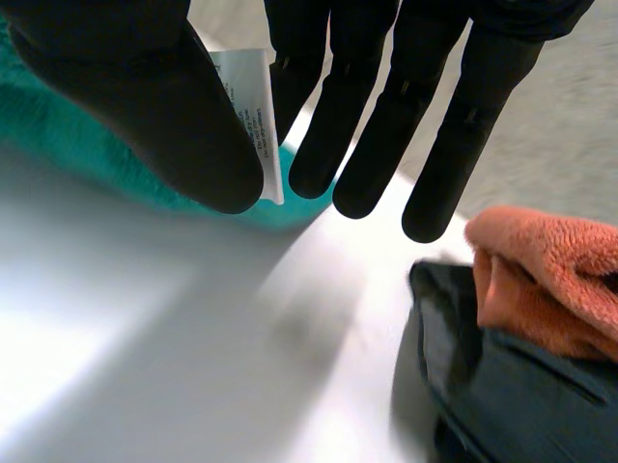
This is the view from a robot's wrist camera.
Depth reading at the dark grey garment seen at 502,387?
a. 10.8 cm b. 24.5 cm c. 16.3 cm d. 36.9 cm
c
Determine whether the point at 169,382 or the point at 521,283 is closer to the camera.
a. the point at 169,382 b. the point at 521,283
a
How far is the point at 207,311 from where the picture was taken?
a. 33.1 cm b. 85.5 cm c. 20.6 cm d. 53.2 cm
c
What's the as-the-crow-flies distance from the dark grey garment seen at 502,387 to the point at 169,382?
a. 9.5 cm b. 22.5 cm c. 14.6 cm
c
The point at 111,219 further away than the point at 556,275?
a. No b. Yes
b
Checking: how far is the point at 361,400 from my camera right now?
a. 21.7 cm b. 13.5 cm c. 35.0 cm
a
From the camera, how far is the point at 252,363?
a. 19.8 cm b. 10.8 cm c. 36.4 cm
a
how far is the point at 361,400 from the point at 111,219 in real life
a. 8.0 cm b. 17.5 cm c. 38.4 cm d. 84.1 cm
b
